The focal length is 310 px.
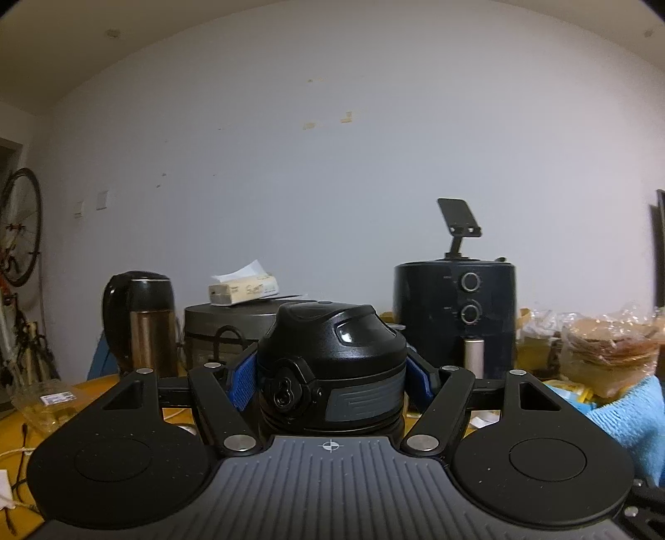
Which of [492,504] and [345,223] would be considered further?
[345,223]

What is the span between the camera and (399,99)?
94.6 centimetres

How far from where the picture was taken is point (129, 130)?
114.3 cm

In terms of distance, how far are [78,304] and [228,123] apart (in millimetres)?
1155

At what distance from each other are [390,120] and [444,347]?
2.642 feet

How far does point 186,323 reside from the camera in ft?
1.728

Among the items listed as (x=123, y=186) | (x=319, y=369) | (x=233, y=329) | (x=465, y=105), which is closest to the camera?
(x=319, y=369)

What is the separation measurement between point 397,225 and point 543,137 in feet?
2.254

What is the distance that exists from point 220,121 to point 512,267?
3.707 ft

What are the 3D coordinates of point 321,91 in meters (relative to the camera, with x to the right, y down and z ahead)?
(-0.034, -0.698, 0.994)

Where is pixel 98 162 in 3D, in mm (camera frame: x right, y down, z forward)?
(-1200, -608, 1176)

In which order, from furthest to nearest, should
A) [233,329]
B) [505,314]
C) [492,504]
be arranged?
[505,314], [233,329], [492,504]

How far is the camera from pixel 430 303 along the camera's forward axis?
0.525 metres

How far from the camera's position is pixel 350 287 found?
97.8 centimetres

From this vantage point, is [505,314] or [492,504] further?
[505,314]

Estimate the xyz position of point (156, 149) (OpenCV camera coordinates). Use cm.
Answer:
(-76.3, -57.1, 111.1)

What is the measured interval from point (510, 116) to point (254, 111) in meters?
0.965

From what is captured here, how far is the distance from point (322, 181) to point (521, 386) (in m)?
0.986

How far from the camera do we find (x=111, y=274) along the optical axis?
3.747ft

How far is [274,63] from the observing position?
102.5 cm

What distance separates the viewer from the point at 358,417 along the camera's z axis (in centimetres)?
9.8

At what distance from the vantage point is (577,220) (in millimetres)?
839

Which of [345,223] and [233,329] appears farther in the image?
[345,223]
